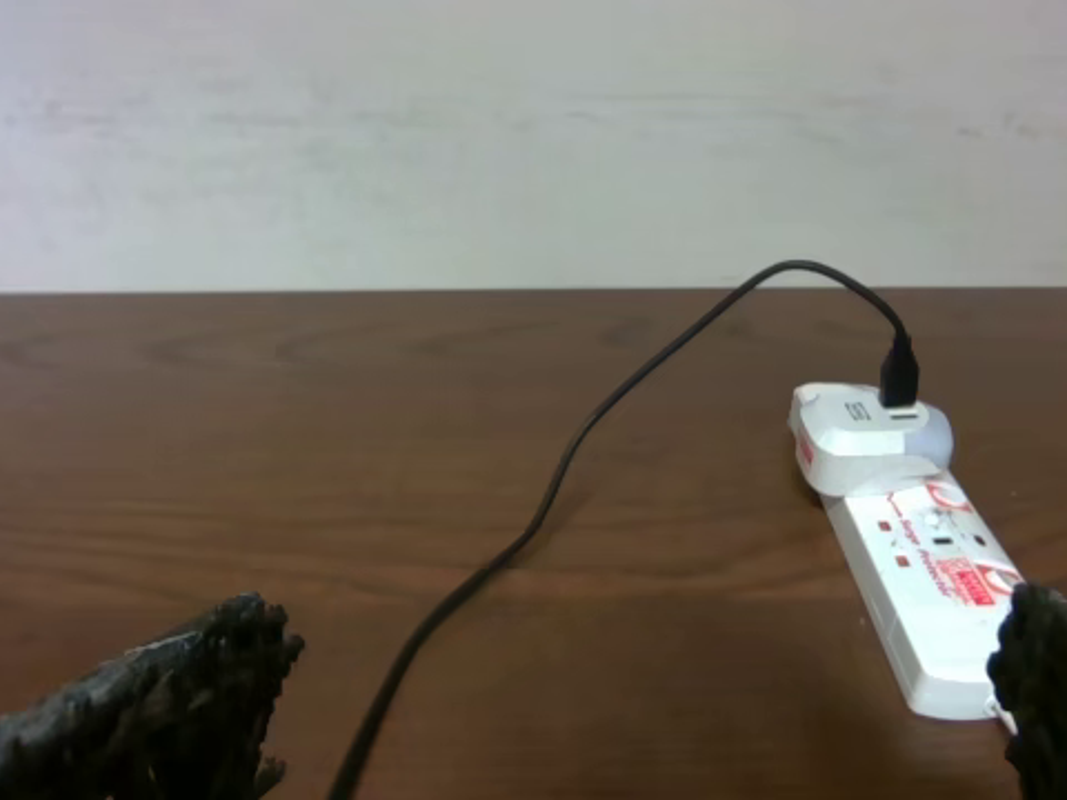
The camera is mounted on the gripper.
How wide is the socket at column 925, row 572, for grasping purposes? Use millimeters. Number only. 64
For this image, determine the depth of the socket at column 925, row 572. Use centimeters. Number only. 29.7
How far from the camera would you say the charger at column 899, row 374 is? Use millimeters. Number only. 343
